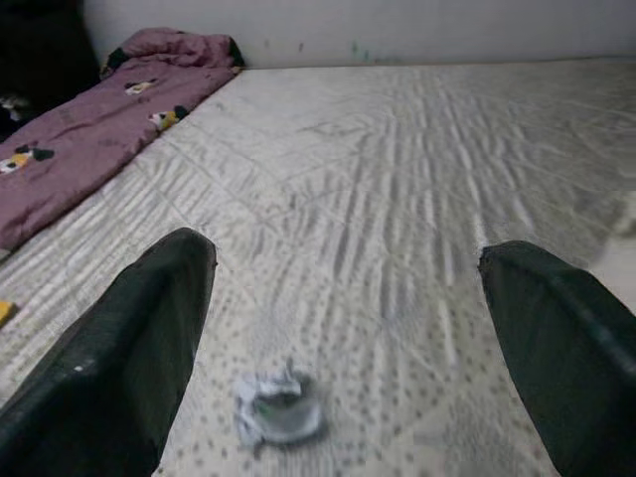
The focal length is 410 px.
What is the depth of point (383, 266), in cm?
54.6
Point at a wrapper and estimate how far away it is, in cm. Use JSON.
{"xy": [279, 411], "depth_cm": 35.1}
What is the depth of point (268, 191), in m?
0.727
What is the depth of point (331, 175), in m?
0.755
